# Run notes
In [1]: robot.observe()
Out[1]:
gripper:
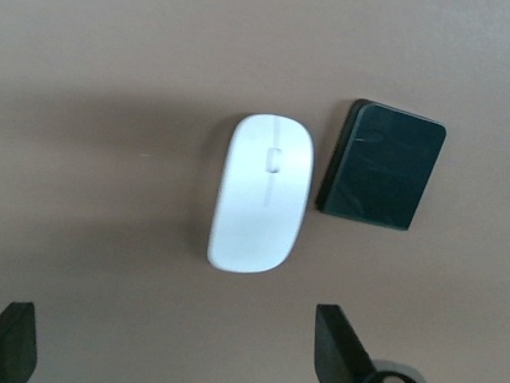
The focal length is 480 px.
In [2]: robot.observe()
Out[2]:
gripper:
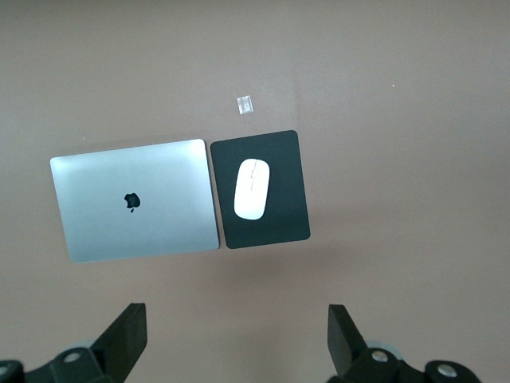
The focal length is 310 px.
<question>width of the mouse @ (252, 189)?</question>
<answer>0.058 meters</answer>
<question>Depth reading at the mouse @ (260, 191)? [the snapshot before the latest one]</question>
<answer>0.312 meters</answer>
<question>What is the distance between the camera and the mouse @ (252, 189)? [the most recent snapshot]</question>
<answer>0.570 meters</answer>
